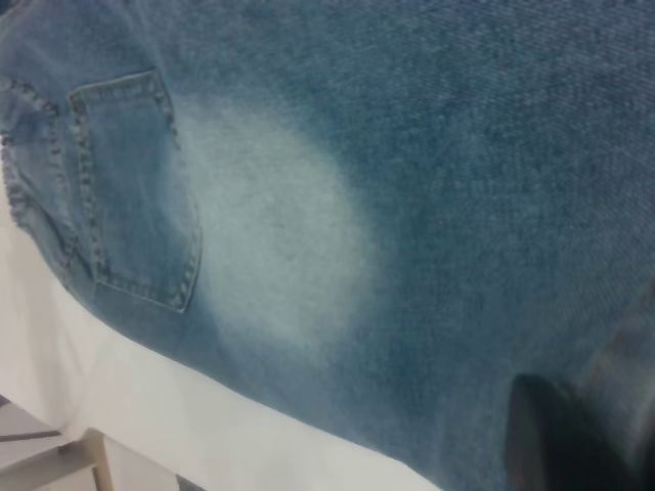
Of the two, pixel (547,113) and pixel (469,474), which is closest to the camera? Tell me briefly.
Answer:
Pixel (547,113) is closer to the camera.
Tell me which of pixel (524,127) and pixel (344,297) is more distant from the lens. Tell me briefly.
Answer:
Pixel (344,297), it's more distant.
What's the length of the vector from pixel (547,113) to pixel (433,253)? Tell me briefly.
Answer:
Around 59 mm.
